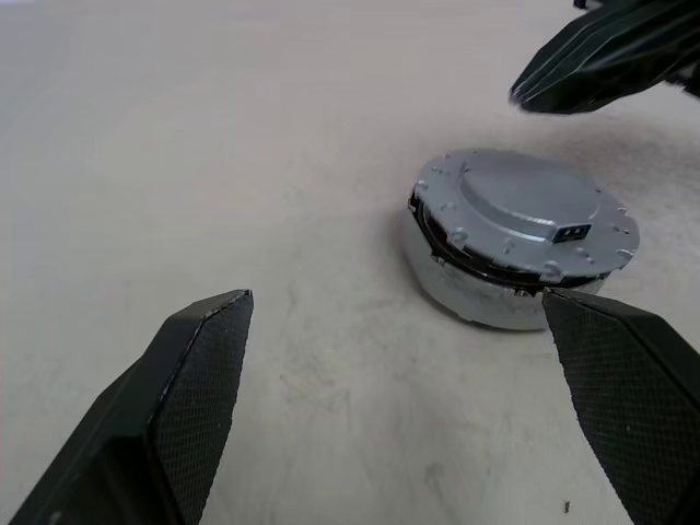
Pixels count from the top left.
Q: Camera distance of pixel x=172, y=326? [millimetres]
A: 74 millimetres.
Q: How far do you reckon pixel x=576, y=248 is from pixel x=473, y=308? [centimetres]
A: 4 centimetres.
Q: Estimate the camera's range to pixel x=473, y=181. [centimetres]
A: 16 centimetres.
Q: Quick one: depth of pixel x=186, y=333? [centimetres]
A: 7 centimetres.
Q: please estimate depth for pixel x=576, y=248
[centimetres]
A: 15 centimetres.
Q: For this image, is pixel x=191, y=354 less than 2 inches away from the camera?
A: Nope.
